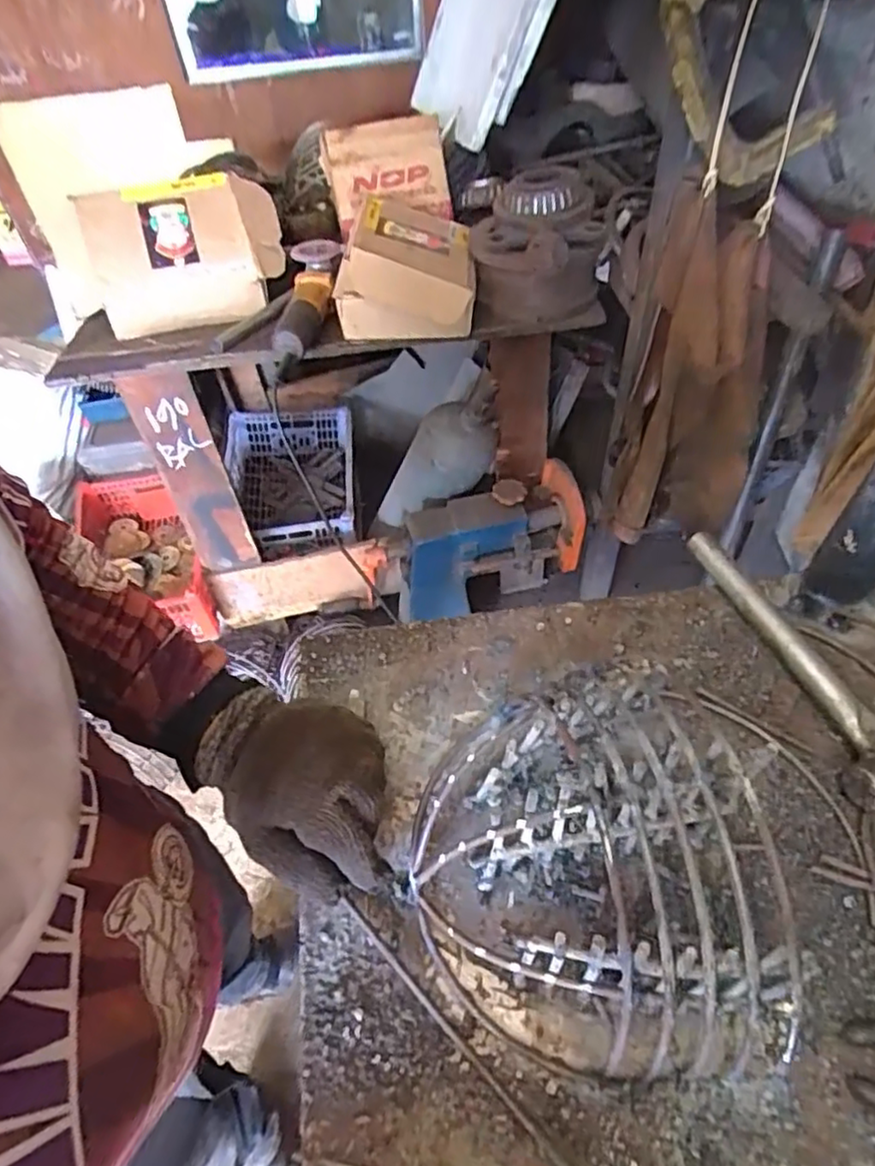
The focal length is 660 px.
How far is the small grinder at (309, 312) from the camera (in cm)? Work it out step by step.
Edge pixels: (315, 239), (284, 381)
True span ≈ 23.8 cm
Span in the image = √((315 − 284)² + (381 − 239)²) = 145 px
Depth = focal length × true span ÷ span in the image = 660 × 23.8 ÷ 145 = 108.3 cm
